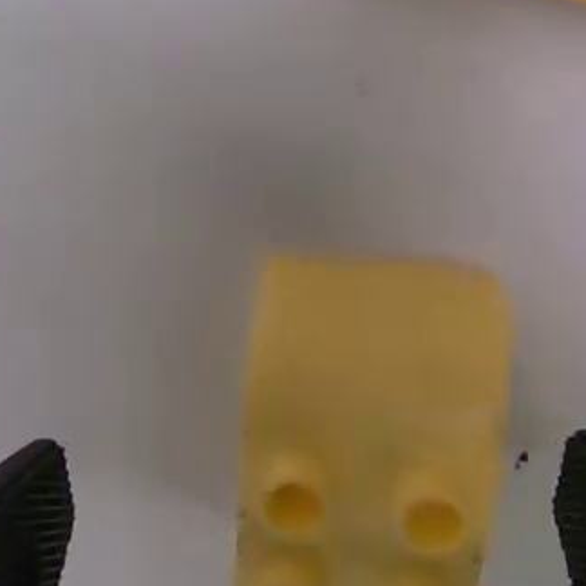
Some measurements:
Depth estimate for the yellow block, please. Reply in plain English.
Around 3.3 in.
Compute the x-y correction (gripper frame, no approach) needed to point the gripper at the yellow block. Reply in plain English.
Slide 0.3 in to the right and 0.6 in up.
